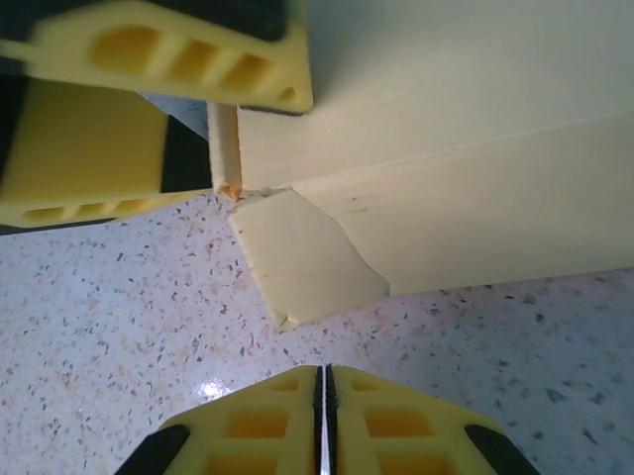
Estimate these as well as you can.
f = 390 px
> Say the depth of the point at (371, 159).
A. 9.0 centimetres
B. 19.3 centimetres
A. 9.0 centimetres
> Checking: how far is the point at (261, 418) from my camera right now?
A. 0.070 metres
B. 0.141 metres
A. 0.070 metres
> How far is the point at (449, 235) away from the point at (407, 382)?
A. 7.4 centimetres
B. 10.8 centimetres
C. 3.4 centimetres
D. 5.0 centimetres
D. 5.0 centimetres
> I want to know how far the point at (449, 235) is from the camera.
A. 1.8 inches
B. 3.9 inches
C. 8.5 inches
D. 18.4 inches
B. 3.9 inches
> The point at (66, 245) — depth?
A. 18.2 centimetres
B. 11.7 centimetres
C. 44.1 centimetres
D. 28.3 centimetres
A. 18.2 centimetres
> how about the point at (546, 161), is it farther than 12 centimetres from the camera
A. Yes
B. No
B. No
